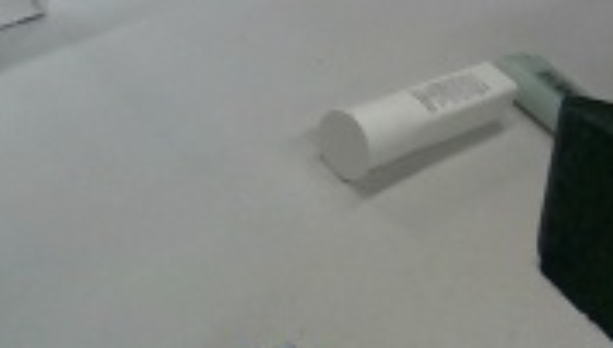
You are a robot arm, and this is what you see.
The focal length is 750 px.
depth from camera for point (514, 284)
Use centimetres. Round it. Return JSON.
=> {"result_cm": 27}
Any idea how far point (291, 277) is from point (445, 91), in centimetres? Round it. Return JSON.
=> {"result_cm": 10}
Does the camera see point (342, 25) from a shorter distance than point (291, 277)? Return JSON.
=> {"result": false}
